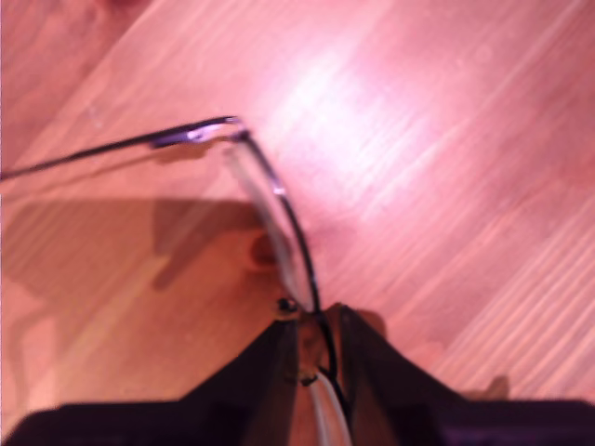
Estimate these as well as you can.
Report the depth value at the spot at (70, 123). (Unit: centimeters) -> It's roughly 12.6 cm from the lens.
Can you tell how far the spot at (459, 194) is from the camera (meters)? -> Around 0.138 m.
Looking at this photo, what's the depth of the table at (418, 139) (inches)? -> I'd say 5.3 in.
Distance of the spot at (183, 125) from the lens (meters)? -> 0.129 m.
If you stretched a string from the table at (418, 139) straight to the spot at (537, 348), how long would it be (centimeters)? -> Around 8.3 cm, point to point.
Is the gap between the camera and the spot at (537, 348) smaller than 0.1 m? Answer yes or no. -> no
